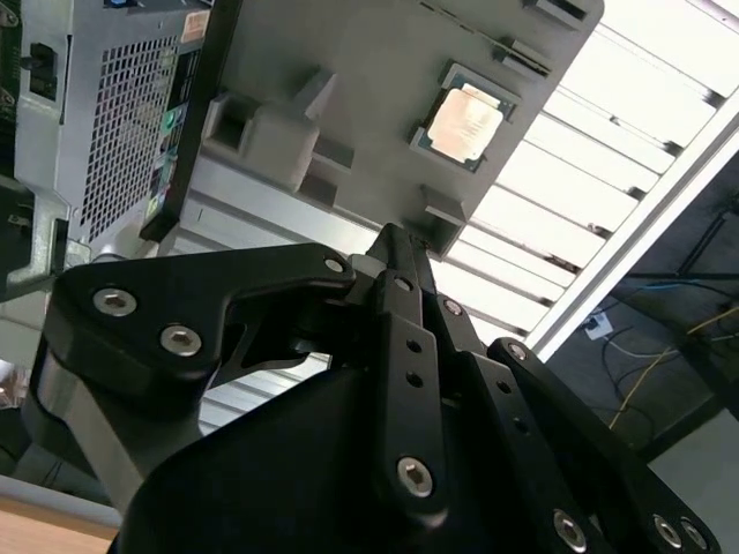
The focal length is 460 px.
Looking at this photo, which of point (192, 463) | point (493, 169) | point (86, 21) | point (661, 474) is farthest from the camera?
point (661, 474)

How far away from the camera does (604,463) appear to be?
0.09 metres

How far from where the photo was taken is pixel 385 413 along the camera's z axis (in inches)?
2.78

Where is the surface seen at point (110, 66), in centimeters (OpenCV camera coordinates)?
(-11.5, -9.3, 20.2)

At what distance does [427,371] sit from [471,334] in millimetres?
36

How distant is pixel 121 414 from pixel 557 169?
356mm

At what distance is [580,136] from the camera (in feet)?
1.12

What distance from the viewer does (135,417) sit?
0.223ft

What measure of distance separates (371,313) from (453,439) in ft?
0.13

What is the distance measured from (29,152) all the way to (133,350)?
173 mm

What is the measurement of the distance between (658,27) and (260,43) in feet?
0.88

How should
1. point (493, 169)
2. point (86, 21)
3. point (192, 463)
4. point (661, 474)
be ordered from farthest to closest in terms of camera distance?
point (661, 474) > point (493, 169) > point (86, 21) > point (192, 463)

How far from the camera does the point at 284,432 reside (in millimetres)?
69

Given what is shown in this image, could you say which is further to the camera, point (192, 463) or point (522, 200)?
point (522, 200)

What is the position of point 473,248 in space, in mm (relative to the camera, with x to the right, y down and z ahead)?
(92, -22, 395)

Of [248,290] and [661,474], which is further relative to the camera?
[661,474]

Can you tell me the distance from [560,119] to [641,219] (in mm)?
114

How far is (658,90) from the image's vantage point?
0.32 meters

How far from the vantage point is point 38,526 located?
2.890 ft

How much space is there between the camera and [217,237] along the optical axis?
398 millimetres

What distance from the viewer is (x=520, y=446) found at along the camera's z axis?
7.7cm

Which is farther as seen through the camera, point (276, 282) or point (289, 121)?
point (289, 121)

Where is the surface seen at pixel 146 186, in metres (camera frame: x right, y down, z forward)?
(-0.151, -0.060, 0.310)
